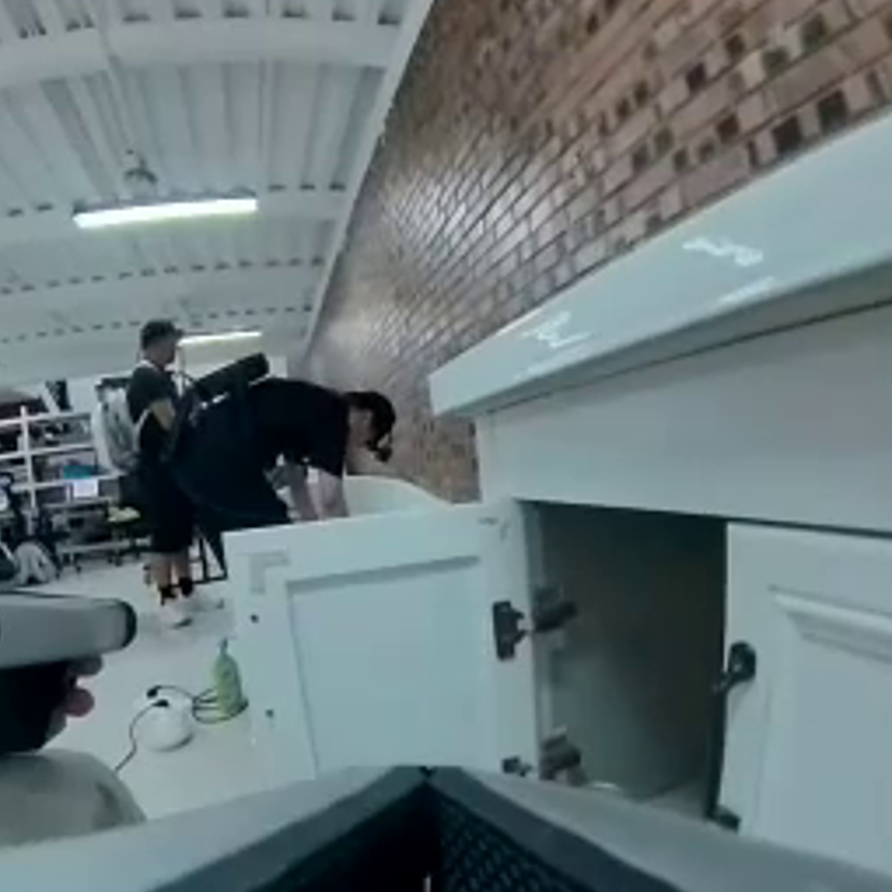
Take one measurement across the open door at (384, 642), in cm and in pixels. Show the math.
Actual size ≈ 29.1 cm
Endpoints: (234, 653), (527, 633)
Apparent size = √((527 − 234)² + (653 − 633)²) = 294 px
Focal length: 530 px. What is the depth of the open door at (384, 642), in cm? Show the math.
Depth = focal length × actual size ÷ apparent size = 530 × 29.1 ÷ 294 = 52.5 cm
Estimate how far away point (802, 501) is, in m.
0.220
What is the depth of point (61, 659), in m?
0.208
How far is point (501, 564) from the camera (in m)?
0.527
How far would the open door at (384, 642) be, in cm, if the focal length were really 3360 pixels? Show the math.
Depth = focal length × actual size ÷ apparent size = 3360 × 29.1 ÷ 294 = 332.6 cm
